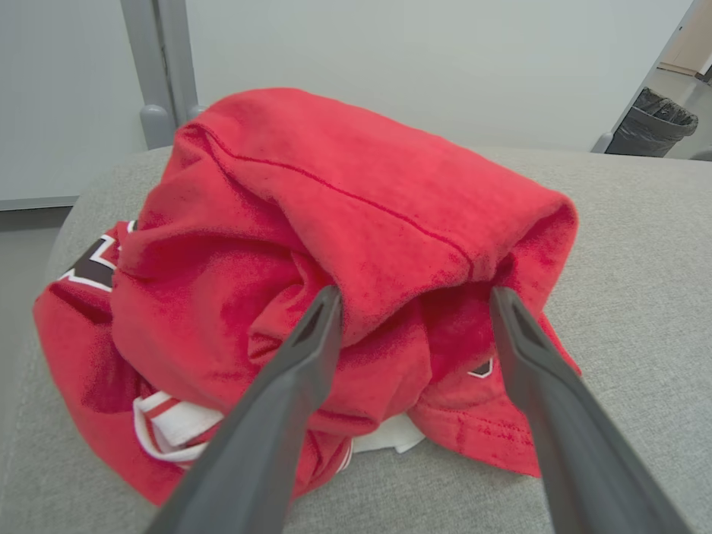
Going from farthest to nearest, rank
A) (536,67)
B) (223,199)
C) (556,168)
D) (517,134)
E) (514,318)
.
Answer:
1. (517,134)
2. (536,67)
3. (556,168)
4. (223,199)
5. (514,318)

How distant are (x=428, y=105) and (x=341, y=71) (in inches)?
7.89

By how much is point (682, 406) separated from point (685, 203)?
332mm

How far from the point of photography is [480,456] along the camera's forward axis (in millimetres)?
175

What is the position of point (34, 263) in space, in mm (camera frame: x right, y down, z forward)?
(-546, -6, 680)

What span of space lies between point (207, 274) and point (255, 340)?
38 millimetres

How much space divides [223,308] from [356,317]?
2.36 inches

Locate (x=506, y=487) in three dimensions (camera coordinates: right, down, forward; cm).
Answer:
(7.6, 11.3, 18.1)

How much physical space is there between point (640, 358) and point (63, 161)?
82.7 cm

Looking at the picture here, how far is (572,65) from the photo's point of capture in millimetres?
785

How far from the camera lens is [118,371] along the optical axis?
172mm

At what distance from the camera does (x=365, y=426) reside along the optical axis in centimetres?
13.4

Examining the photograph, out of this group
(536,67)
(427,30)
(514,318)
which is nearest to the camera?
(514,318)

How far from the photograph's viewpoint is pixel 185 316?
0.15 metres

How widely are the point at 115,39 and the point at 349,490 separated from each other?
65.4 centimetres

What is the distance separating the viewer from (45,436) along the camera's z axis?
19.5 cm

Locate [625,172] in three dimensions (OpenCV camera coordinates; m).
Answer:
(0.361, -0.127, 0.457)

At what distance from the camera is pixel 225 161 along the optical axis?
0.493 feet

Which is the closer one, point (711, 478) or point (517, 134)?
point (711, 478)

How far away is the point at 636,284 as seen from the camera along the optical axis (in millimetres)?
301

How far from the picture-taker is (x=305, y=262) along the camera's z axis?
138 millimetres

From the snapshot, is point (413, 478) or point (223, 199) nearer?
point (223, 199)

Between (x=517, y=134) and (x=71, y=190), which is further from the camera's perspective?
(x=517, y=134)
